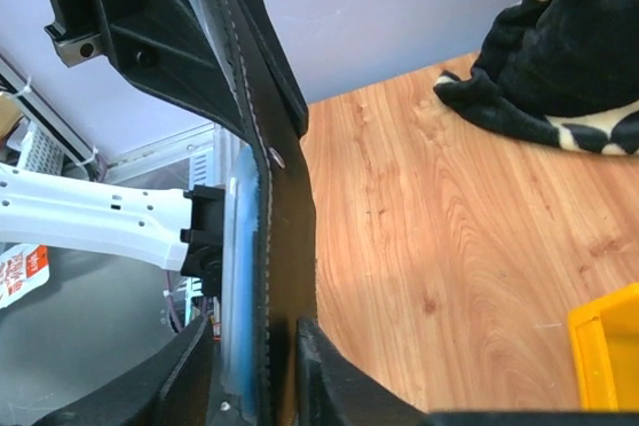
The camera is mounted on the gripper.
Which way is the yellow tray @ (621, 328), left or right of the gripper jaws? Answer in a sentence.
For the yellow tray, it's right.
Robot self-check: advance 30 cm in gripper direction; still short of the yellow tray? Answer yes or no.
No.
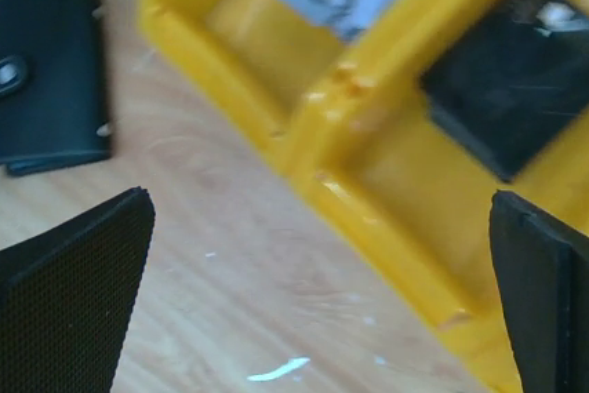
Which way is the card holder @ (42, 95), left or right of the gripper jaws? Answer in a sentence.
For the card holder @ (42, 95), it's left.
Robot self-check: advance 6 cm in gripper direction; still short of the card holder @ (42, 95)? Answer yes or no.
Yes.
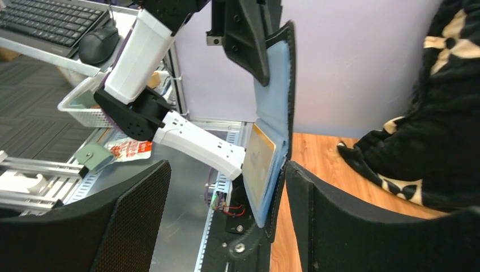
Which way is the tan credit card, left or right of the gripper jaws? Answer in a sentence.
For the tan credit card, it's right.
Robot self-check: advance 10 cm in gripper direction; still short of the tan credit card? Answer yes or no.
No.
